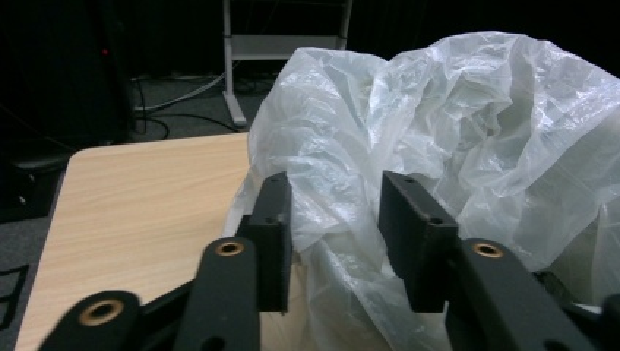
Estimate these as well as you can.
Need depth of the bag seen at <454, 125> from the camera.
(a) 0.110 m
(b) 0.196 m
-> b
Could you estimate how far pixel <151, 309> is from the camera?
(a) 0.061 m
(b) 0.014 m
(c) 0.029 m
-> a
depth from camera for pixel <113, 269>
(a) 0.301 m
(b) 0.206 m
-> a
Estimate the distance between the camera and pixel <135, 56>.
(a) 2.020 m
(b) 4.157 m
-> a
For this image, determine the depth of pixel <342, 259>.
(a) 0.099 m
(b) 0.049 m
-> a
